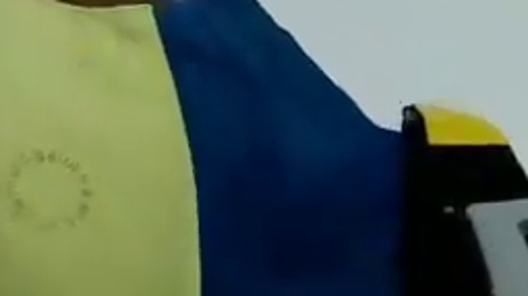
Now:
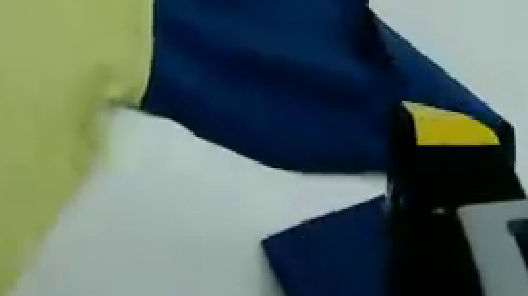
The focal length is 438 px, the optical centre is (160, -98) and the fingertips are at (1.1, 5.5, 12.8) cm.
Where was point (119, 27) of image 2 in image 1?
out of view
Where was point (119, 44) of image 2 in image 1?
out of view
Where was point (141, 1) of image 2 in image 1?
[181, 287]
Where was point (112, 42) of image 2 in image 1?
out of view
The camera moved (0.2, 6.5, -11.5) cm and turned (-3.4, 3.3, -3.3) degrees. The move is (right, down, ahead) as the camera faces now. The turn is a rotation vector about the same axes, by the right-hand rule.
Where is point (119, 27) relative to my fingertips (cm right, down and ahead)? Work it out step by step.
Match in image 1: out of view, so can't triangulate
Depth by eye ≈ 21.8 cm
Right of the camera ≈ -2.1 cm
Down from the camera ≈ 6.5 cm
From the fingertips = (right, down, depth) − fingertips = (-2.1, 6.5, 21.8) − (1.1, 5.5, 12.8) = (-3.2, 1.0, 9.0) cm
Between the fingers? no
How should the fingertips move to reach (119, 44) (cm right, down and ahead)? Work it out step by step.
Match in image 1: out of view, so can't triangulate
Depth by eye ≈ 21.0 cm
Right of the camera ≈ -2.1 cm
Down from the camera ≈ 7.1 cm
From the fingertips = (right, down, depth) − fingertips = (-2.1, 7.1, 21.0) − (1.1, 5.5, 12.8) = (-3.2, 1.6, 8.2) cm
Between the fingers? no
